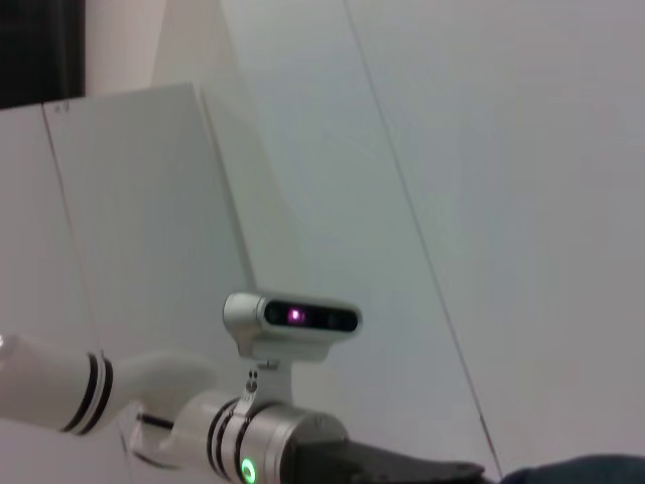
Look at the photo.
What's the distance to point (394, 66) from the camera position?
Approximately 0.674 m.

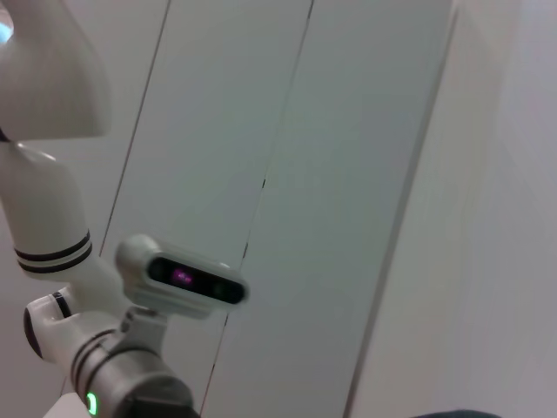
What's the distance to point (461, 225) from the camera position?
Approximately 0.895 m.

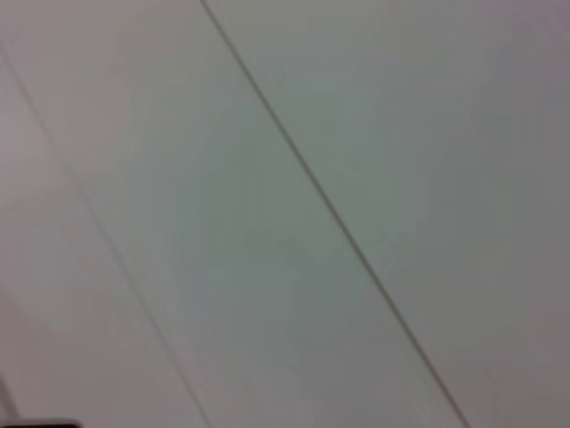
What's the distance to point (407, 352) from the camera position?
Approximately 0.499 m.

